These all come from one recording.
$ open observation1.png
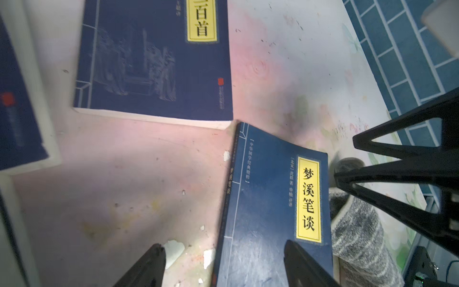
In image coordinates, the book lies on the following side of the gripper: left.
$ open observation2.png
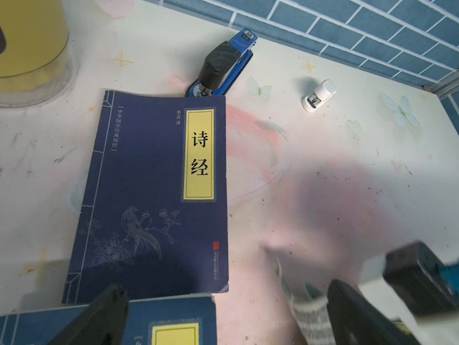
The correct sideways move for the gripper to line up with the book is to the left.
